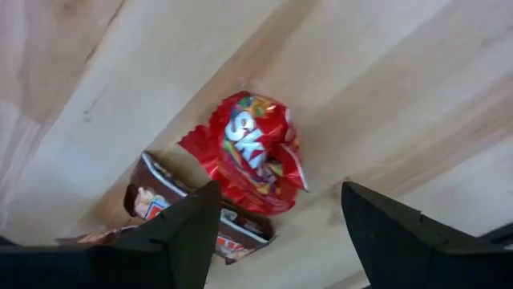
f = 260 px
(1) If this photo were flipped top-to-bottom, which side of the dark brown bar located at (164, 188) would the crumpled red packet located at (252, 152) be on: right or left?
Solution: right
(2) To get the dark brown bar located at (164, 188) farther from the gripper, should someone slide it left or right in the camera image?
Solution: left
